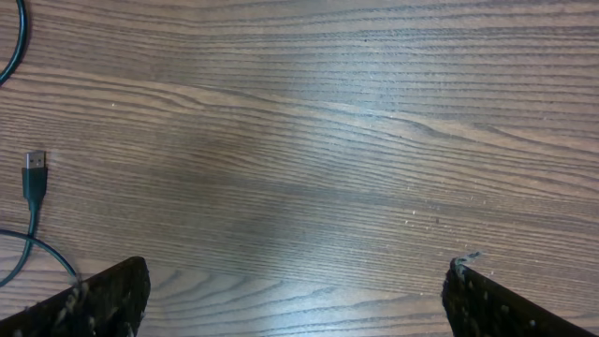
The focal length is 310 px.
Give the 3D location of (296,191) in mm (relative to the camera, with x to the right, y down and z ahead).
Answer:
(-4, 19, 265)

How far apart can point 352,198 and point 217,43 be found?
0.172m

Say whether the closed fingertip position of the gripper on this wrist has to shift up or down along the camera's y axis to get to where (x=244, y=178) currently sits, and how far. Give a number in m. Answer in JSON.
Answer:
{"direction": "up", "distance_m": 0.026}

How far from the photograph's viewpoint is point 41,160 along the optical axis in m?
0.251

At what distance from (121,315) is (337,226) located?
0.678ft

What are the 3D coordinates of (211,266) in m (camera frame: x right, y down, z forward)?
(-0.080, 0.088, 0.274)

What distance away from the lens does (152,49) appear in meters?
0.244

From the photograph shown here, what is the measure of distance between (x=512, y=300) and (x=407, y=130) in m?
0.206

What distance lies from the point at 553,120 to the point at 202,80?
303 mm

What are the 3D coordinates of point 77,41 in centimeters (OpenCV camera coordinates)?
(-17.9, -10.2, 24.1)

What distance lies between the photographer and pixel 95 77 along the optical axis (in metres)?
0.246

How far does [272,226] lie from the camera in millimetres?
270

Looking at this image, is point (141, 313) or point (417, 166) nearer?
point (141, 313)

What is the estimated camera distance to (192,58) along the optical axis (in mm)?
246

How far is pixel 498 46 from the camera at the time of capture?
0.826ft

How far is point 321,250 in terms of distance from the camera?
10.80 inches

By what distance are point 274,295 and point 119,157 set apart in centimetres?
18.2

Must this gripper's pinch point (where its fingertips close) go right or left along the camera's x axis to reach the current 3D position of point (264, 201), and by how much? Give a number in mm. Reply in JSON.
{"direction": "left", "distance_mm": 31}

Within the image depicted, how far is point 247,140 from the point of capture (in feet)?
0.844

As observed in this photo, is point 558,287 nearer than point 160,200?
No

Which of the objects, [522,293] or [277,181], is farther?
[522,293]

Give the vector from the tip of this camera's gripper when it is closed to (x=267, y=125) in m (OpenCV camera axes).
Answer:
(-0.027, -0.070, 0.161)

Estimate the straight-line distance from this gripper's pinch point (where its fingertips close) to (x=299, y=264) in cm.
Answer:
18.8

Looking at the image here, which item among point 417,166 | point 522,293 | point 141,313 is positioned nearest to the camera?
point 141,313

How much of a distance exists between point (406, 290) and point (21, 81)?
14.83 inches

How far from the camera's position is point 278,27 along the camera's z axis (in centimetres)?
24.4

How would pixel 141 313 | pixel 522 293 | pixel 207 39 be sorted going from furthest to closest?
pixel 522 293 > pixel 207 39 > pixel 141 313
